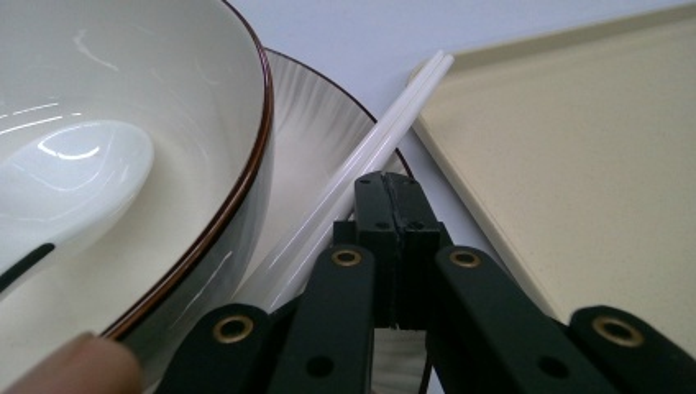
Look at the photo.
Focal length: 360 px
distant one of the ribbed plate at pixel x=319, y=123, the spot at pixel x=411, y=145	spot at pixel x=411, y=145
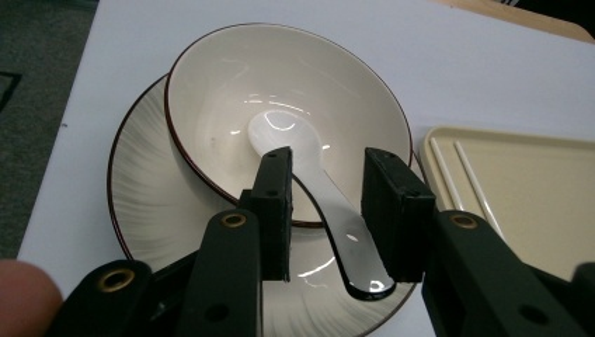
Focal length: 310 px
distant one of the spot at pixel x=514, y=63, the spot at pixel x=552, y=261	spot at pixel x=514, y=63
